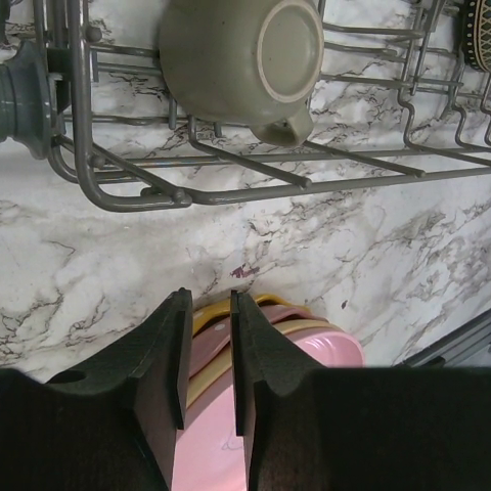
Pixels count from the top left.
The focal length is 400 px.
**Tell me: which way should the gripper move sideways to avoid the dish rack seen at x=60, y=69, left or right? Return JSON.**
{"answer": "right"}

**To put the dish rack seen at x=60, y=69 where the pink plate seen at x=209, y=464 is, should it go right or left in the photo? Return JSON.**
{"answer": "right"}

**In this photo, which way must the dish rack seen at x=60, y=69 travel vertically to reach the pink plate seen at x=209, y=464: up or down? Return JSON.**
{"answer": "down"}

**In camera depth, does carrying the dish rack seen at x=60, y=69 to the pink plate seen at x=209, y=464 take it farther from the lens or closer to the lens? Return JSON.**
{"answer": "farther"}

